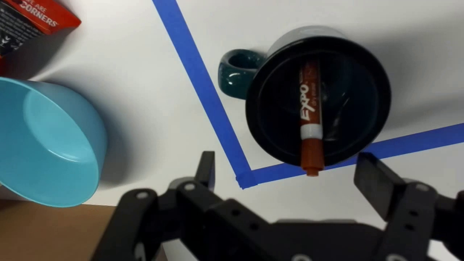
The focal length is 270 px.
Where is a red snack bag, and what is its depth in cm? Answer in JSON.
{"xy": [54, 18], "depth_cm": 27.4}
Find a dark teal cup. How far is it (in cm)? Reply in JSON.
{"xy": [235, 78], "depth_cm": 21.1}
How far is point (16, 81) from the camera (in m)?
0.266
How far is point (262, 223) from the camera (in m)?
0.087
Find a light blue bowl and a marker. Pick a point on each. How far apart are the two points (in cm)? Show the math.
Light blue bowl: pixel (65, 145), depth ≈ 38.3 cm
Marker: pixel (311, 104), depth ≈ 21.6 cm
Difference across the image ≈ 30.9 cm
Depth difference = 38.3 − 21.6 = 16.7 cm
Distance = √(difference across the image² + depth difference²) = √(30.9² + 16.7²) = 35.1 cm
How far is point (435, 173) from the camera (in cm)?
30.7
